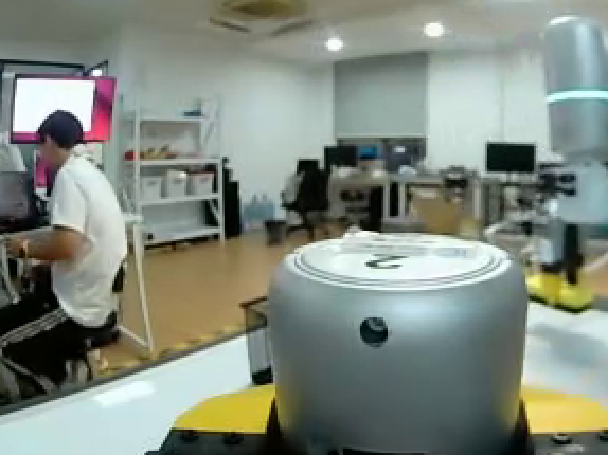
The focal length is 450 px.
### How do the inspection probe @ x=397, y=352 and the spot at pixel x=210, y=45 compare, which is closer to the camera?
the inspection probe @ x=397, y=352

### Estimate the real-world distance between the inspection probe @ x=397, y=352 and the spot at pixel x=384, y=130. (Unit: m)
6.042 meters

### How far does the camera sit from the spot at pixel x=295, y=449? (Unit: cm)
8.2 centimeters

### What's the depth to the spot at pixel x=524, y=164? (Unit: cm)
445.4 centimeters

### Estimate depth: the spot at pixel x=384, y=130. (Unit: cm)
586.7 centimeters

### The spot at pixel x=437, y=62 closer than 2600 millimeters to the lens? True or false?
false

